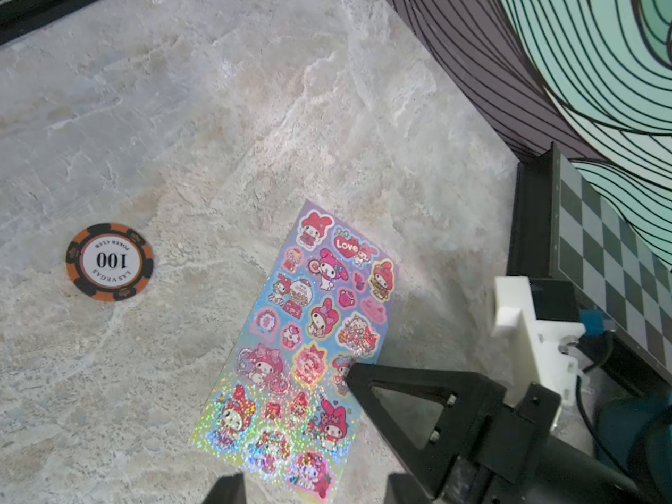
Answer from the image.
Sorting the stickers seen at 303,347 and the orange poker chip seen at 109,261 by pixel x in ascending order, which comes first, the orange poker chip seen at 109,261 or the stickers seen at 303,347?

the orange poker chip

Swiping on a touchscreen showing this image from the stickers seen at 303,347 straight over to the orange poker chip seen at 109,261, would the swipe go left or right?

left

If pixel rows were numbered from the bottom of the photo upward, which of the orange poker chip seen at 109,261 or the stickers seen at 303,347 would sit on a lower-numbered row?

the stickers

